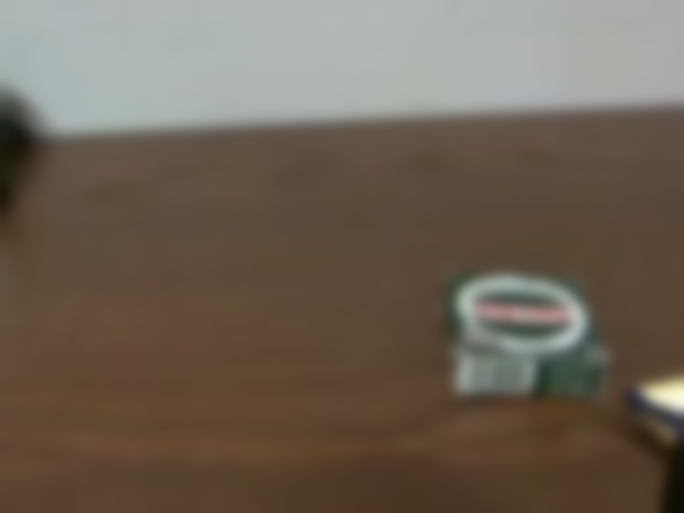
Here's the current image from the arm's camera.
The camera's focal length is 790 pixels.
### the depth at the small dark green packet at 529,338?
It's about 34.0 cm away.

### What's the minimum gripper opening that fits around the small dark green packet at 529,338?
Best guess: 6.4 cm.

